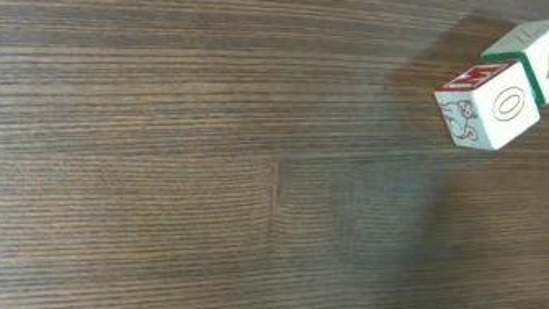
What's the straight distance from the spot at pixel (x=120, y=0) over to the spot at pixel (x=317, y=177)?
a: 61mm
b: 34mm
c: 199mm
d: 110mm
d: 110mm
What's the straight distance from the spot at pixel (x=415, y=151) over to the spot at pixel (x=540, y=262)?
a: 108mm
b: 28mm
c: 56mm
a: 108mm
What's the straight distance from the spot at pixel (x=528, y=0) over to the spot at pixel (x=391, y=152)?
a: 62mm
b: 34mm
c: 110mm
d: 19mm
c: 110mm
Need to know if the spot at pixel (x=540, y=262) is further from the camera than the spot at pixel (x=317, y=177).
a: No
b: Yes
b: Yes
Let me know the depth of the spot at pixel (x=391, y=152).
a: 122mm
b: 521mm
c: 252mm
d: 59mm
c: 252mm
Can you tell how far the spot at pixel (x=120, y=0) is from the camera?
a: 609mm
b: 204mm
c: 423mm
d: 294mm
b: 204mm
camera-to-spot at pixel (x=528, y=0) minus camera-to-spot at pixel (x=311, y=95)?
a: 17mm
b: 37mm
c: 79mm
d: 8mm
b: 37mm
